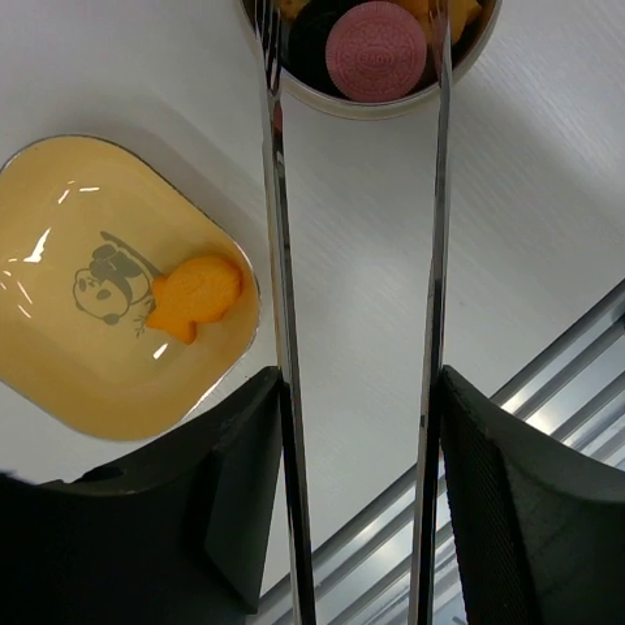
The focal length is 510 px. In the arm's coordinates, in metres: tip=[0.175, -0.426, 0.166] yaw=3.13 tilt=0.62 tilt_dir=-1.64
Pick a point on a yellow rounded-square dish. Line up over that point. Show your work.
Yellow rounded-square dish: pixel (51, 266)
Spot straight below the gripper: (349, 280)
Offset right in the image ~ -0.168 m
Offset up in the image ~ 0.011 m
Image right, in the arm's axes = (cos(yaw), sin(yaw)) = (cos(3.13), sin(3.13)) = (-1.000, 0.012)
Image up, in the arm's axes = (-sin(yaw), cos(yaw)) = (-0.012, -1.000)
Move = offset right * image right + offset up * image up = -0.168 * (-1.000, 0.012) + 0.011 * (-0.012, -1.000) = (0.168, -0.013) m
Goal = tip + move = (0.175, -0.426) + (0.168, -0.013) = (0.343, -0.439) m
Distance to move = sqrt(0.168**2 + (-0.013)**2) = 0.169 m
Lined up before the move (within 0.02 m)? 0.169 >= 0.02, so no
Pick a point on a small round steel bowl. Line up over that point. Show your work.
Small round steel bowl: pixel (470, 46)
Spot straight below the gripper: (349, 280)
Offset right in the image ~ 0.054 m
Offset up in the image ~ 0.114 m
Image right, in the arm's axes = (cos(yaw), sin(yaw)) = (cos(3.13), sin(3.13)) = (-1.000, 0.012)
Image up, in the arm's axes = (-sin(yaw), cos(yaw)) = (-0.012, -1.000)
Move = offset right * image right + offset up * image up = 0.054 * (-1.000, 0.012) + 0.114 * (-0.012, -1.000) = (-0.055, -0.113) m
Goal = tip + move = (0.175, -0.426) + (-0.055, -0.113) = (0.120, -0.539) m
Distance to move = sqrt((-0.055)**2 + (-0.113)**2) = 0.126 m
Lined up before the move (within 0.02 m)? 0.126 >= 0.02, so no
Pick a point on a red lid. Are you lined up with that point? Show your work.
Red lid: pixel (375, 51)
Spot straight below the gripper: (349, 280)
Offset right in the image ~ 0.012 m
Offset up in the image ~ 0.111 m
Image right, in the arm's axes = (cos(yaw), sin(yaw)) = (cos(3.13), sin(3.13)) = (-1.000, 0.012)
Image up, in the arm's axes = (-sin(yaw), cos(yaw)) = (-0.012, -1.000)
Move = offset right * image right + offset up * image up = 0.012 * (-1.000, 0.012) + 0.111 * (-0.012, -1.000) = (-0.013, -0.111) m
Goal = tip + move = (0.175, -0.426) + (-0.013, -0.111) = (0.162, -0.537) m
Distance to move = sqrt((-0.013)**2 + (-0.111)**2) = 0.112 m
Lined up (within 0.02 m)? 0.112 >= 0.02, so no
